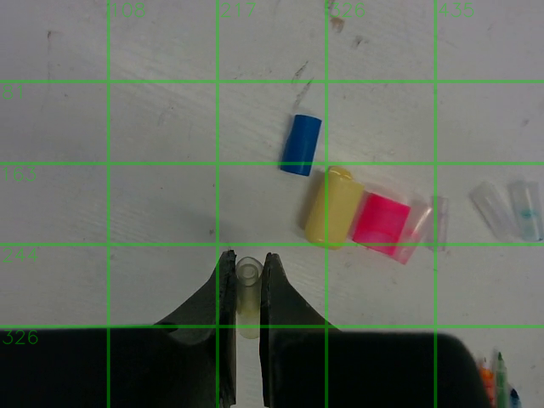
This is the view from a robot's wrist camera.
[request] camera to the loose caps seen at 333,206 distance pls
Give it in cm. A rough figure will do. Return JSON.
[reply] {"result_cm": 18}
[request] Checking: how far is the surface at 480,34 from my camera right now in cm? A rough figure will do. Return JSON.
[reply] {"result_cm": 19}
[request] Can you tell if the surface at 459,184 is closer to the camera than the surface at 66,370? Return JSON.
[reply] {"result": false}
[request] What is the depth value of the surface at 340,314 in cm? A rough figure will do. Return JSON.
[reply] {"result_cm": 21}
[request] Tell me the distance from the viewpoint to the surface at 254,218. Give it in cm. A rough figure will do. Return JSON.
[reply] {"result_cm": 19}
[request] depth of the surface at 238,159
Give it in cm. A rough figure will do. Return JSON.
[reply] {"result_cm": 18}
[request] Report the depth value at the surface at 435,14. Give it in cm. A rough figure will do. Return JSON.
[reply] {"result_cm": 18}
